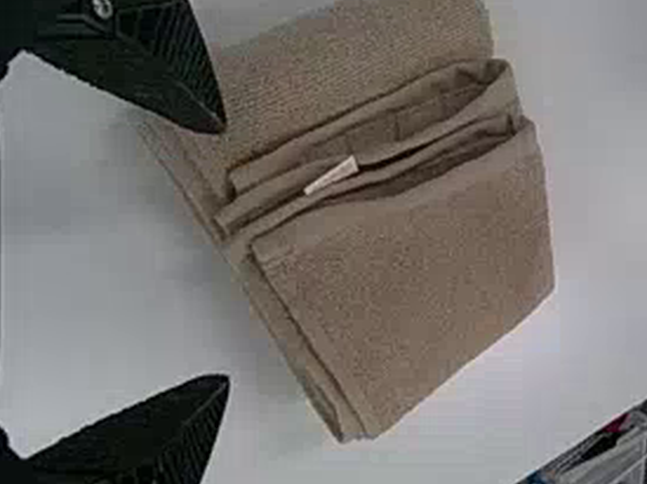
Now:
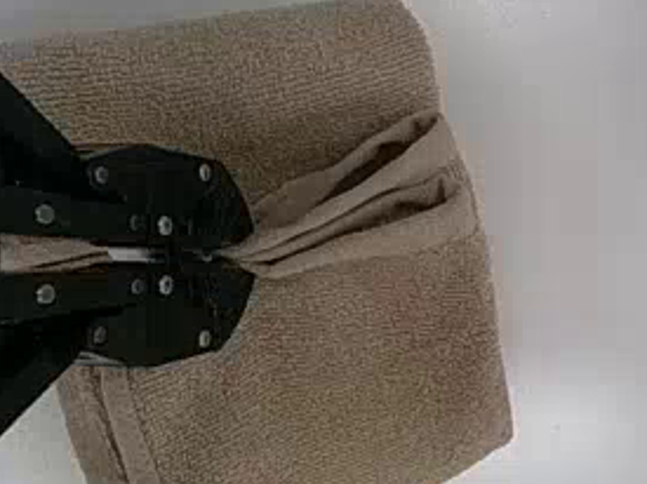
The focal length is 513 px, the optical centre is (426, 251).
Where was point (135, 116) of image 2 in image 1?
[296, 93]
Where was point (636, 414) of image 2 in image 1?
[625, 264]
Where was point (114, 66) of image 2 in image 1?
[278, 58]
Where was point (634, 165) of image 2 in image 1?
[614, 73]
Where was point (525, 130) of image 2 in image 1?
[539, 58]
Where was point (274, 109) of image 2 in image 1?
[389, 73]
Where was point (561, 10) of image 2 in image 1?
out of view
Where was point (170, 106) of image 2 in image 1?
[318, 82]
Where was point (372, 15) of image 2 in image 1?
out of view
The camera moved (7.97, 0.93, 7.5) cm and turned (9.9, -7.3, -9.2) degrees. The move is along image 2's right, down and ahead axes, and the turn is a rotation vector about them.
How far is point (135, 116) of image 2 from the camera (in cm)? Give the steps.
In image 1: (296, 93)
Lens distortion: small
With the camera's turn undone = (296, 93) rotated by (-9.9, 7.3, 9.2) degrees = (386, 176)
Disparity in x = 386 - 135 = 251 px
Pixels from centre = 386 - 426 = -40 px
Depth = (focal length · move right - pixels from centre · move ahead) / disparity = (513 · 7.97 - (-40) · 7.5) / 251 = (4088.61 - (-300)) / 251 = 4388.61 / 251 = 17.5 cm
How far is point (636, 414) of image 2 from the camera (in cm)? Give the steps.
In image 1: (625, 264)
Lens distortion: small
With the camera's turn undone = (625, 264) rotated by (-9.9, 7.3, 9.2) degrees = (698, 398)
Disparity in x = 698 - 636 = 62 px
Pixels from centre = 698 - 426 = 272 px
Depth = (focal length · move right - pixels from centre · move ahead) / disparity = (513 · 7.97 - 272 · 7.5) / 62 = (4088.61 - 2040) / 62 = 2048.61 / 62 = 33.0 cm
